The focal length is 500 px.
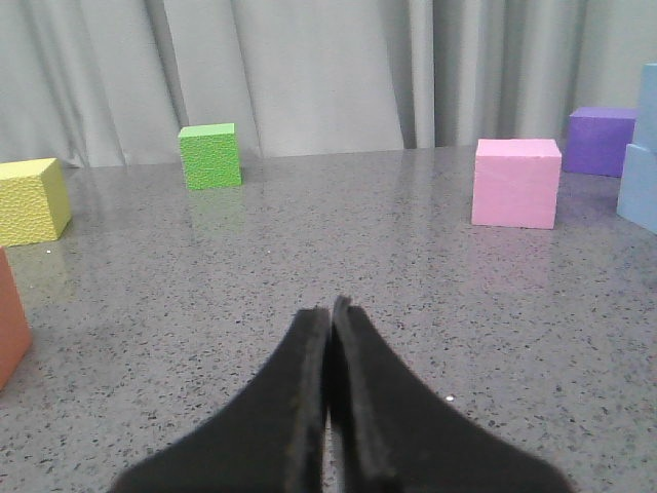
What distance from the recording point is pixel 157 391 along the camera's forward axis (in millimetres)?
248

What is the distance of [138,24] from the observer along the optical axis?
0.622 meters

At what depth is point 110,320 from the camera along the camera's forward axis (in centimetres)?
31.3

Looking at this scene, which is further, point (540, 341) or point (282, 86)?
point (282, 86)

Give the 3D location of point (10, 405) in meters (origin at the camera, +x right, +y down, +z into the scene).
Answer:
(-0.154, 0.088, 0.245)

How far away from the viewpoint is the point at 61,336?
0.986 ft

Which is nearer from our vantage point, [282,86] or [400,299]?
[400,299]

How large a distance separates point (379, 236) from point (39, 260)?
27.4 cm

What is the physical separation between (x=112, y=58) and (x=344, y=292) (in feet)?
1.588

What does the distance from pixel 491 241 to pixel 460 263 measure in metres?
0.047

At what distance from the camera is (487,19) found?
2.136 ft

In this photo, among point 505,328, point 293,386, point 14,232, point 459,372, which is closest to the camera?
point 293,386

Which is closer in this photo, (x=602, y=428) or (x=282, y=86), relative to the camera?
(x=602, y=428)

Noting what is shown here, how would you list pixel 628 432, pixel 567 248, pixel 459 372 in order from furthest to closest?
pixel 567 248, pixel 459 372, pixel 628 432

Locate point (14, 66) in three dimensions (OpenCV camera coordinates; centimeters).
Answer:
(-39.7, -19.8, 64.0)

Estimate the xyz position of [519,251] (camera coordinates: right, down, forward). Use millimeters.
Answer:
(140, 20, 371)

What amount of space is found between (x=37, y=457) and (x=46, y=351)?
8.6 centimetres

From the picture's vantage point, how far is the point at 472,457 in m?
0.061

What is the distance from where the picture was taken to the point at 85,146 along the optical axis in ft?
2.260

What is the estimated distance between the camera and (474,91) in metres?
0.679

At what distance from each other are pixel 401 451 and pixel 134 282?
0.332m

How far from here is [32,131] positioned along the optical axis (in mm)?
672

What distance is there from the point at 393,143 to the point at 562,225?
31.8 centimetres
